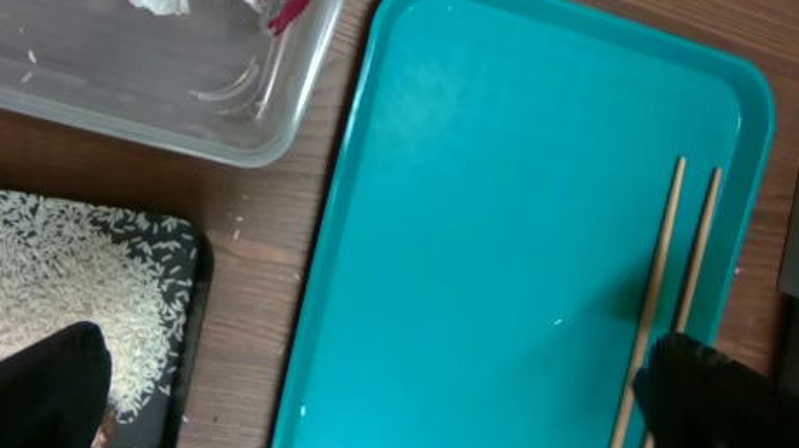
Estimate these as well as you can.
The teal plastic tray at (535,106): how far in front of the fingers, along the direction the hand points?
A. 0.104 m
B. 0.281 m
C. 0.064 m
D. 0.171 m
B. 0.281 m
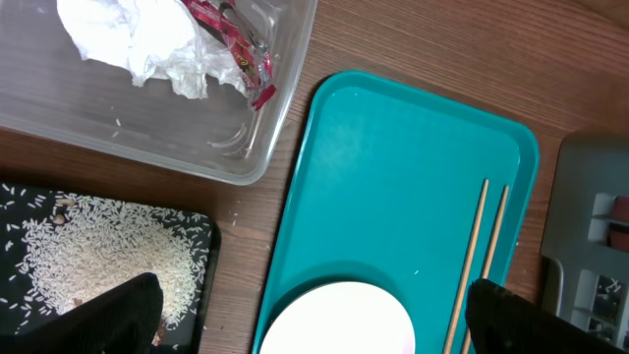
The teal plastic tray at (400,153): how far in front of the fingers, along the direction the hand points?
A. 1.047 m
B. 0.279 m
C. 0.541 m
B. 0.279 m
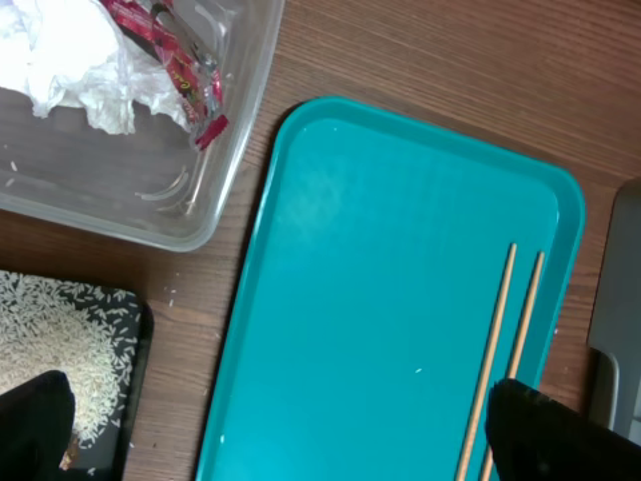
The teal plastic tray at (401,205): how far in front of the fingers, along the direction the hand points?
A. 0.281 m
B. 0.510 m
A. 0.281 m
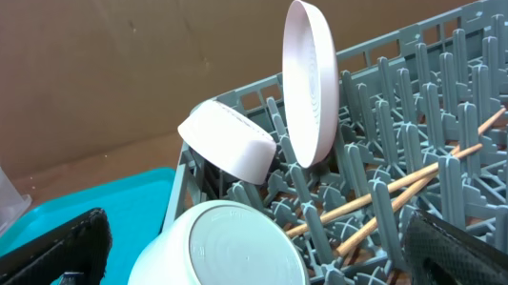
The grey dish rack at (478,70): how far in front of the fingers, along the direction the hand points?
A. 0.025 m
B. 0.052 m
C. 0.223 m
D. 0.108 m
C. 0.223 m
